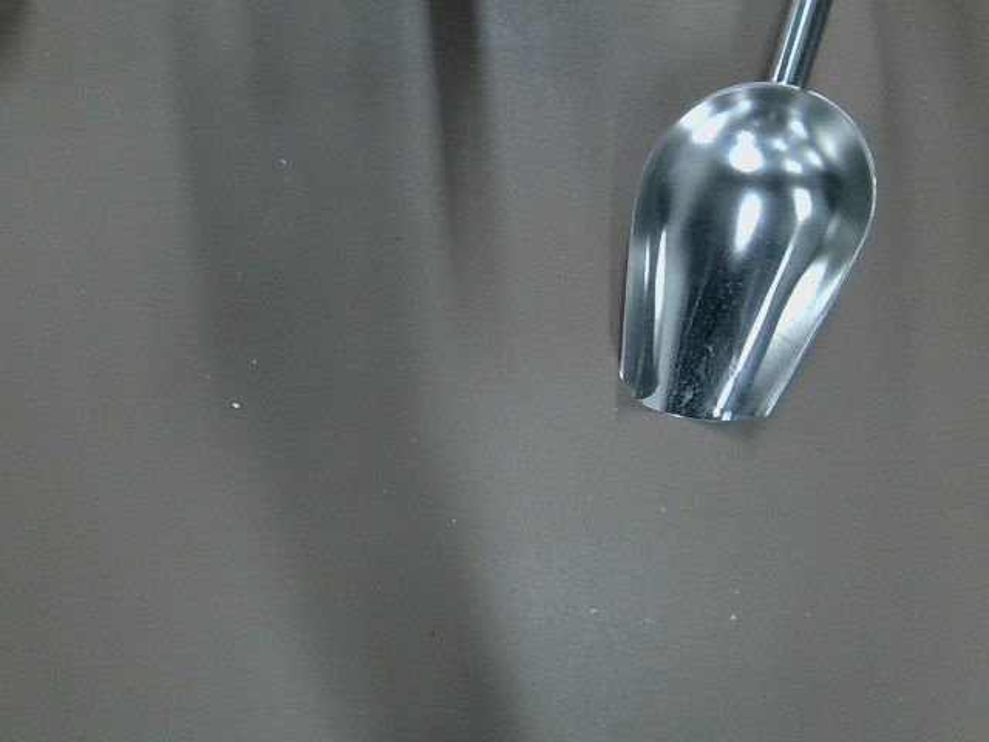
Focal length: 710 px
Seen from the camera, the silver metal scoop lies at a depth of 30 cm.
